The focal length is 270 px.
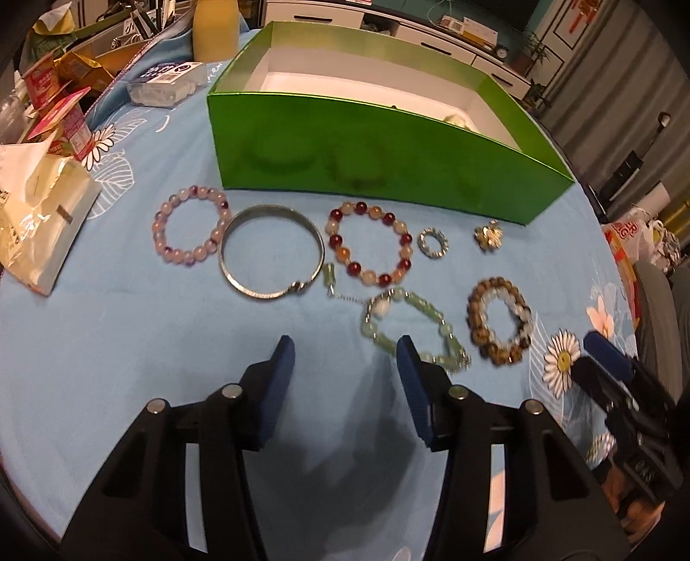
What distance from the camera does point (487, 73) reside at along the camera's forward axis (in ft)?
4.379

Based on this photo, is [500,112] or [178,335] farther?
[500,112]

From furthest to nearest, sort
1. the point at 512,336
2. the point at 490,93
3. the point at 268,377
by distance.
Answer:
the point at 490,93
the point at 512,336
the point at 268,377

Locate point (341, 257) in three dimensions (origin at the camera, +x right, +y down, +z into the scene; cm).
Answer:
(-0.2, -0.9, 15.3)

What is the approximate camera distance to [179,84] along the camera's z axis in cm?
17.6

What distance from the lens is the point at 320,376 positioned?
4.93 inches

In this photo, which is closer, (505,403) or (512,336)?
(505,403)

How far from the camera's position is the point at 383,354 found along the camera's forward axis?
137 mm

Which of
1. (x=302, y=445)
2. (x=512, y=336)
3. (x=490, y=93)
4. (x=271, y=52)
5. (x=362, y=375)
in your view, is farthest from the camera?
(x=490, y=93)

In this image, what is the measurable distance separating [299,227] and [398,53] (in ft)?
0.830

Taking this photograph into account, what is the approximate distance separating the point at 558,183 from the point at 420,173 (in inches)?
5.03

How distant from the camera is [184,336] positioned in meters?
0.117

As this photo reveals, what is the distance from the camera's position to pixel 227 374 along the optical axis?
115 mm

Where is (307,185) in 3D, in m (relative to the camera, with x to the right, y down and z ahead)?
(-0.024, -0.057, 0.164)

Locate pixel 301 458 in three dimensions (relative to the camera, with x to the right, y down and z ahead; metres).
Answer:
(-0.021, 0.090, 0.105)

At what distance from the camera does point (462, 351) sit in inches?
5.72

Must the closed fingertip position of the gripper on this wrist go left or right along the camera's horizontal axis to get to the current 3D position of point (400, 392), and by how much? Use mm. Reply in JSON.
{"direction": "right", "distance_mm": 30}

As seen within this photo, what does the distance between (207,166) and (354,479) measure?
8.61 inches

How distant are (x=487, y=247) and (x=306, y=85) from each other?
245mm

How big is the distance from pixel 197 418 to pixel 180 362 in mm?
60

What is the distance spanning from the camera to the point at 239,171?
0.146 m

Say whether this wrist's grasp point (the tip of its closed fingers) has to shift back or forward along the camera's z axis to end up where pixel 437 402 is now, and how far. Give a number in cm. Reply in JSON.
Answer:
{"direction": "back", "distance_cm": 5.9}

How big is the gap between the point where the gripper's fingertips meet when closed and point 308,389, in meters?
0.030

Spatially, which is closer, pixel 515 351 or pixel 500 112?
pixel 515 351

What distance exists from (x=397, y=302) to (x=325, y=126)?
106 millimetres

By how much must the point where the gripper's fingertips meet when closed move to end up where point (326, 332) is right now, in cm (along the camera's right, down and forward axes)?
(-0.9, -0.4, 0.5)

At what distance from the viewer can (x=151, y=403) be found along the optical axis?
61 millimetres
